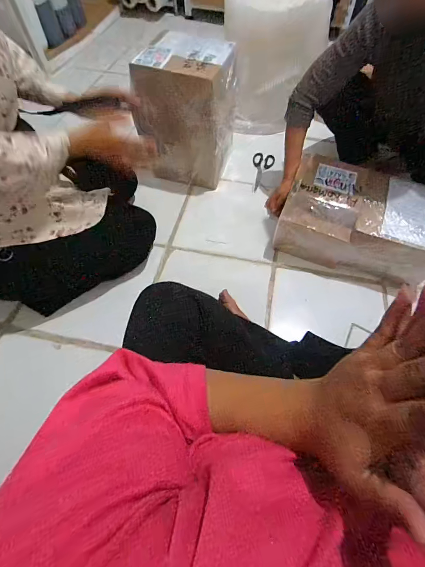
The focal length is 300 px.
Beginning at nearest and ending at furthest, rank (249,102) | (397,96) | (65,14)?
(397,96), (249,102), (65,14)

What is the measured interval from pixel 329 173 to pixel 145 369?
0.673 metres

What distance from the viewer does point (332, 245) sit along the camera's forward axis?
74.3 centimetres

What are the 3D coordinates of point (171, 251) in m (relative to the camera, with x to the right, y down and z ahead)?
(-0.118, -0.106, 0.885)

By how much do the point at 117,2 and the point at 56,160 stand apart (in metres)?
1.878

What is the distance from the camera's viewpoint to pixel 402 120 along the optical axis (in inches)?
27.44

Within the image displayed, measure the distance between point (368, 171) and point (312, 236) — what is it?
24.7 cm

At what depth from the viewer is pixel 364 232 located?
0.692m

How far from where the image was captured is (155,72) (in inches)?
27.93

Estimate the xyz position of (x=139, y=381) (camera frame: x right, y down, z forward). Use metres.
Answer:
(-0.069, 0.091, 0.318)

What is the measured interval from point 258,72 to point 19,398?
122.3cm

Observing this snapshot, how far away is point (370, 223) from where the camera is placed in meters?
0.689

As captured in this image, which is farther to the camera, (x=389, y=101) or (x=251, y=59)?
(x=251, y=59)

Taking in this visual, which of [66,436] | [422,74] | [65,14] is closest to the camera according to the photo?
[66,436]

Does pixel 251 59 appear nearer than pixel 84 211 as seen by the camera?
No

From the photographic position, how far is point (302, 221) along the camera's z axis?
28.69 inches

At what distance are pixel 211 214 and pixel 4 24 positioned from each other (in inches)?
46.68

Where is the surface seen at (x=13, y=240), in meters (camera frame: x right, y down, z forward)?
(-0.385, -0.093, 0.611)

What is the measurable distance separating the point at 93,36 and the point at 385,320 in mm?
1988

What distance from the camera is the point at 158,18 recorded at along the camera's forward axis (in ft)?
5.253

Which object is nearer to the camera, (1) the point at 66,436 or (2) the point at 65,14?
(1) the point at 66,436

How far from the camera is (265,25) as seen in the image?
2.789ft

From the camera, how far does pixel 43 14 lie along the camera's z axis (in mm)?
1282
